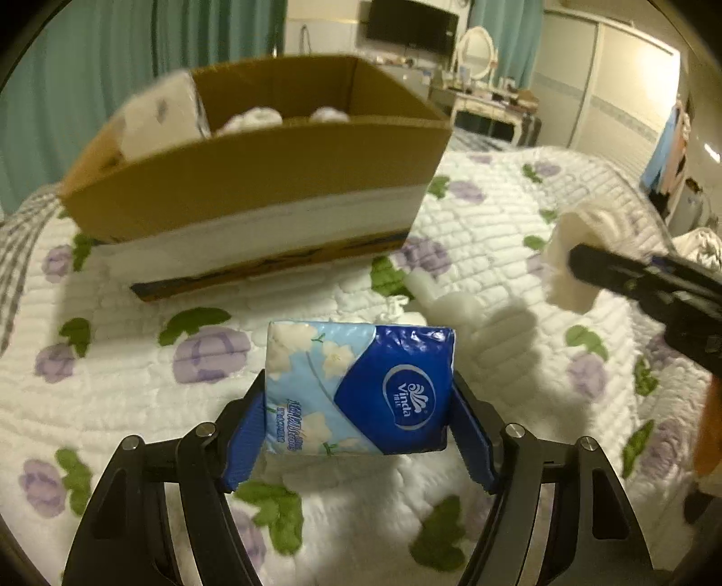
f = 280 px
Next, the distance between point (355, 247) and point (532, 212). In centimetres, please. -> About 22.7 cm apart.
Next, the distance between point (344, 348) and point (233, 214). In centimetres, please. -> About 9.0 cm apart.
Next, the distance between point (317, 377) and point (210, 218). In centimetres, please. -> About 9.7 cm apart.
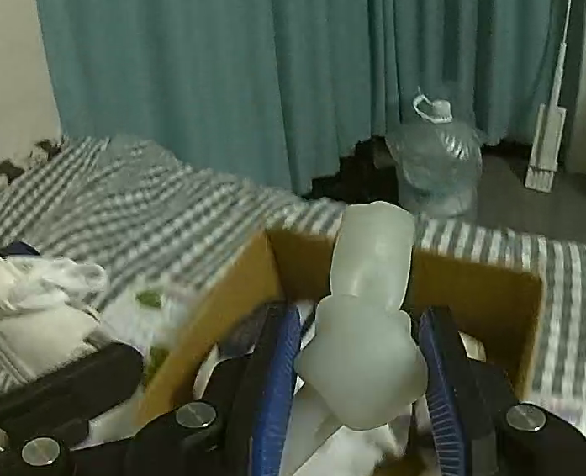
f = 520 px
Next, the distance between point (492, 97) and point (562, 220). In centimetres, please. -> About 64.9 cm apart.
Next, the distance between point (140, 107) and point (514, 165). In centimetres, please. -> About 159.7 cm apart.
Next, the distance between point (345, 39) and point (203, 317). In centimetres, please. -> About 181.0 cm apart.
